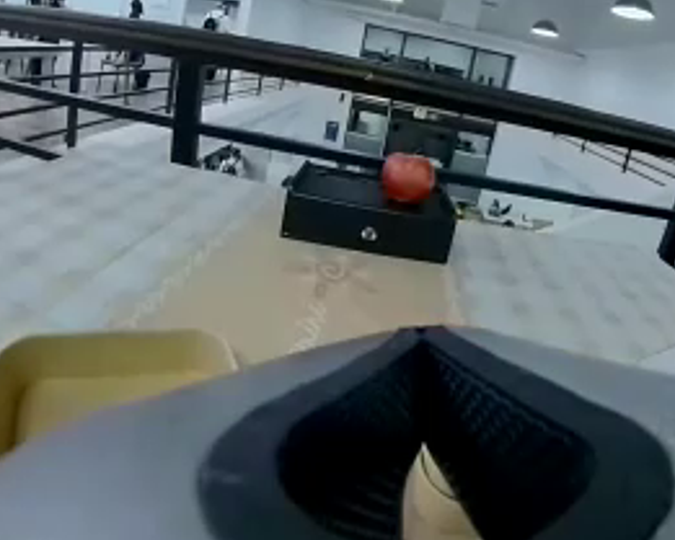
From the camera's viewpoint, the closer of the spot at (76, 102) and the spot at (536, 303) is the spot at (536, 303).
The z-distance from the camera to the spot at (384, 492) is 0.104m.
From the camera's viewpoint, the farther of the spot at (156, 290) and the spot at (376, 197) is the spot at (376, 197).
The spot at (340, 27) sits 5.907m from the camera.
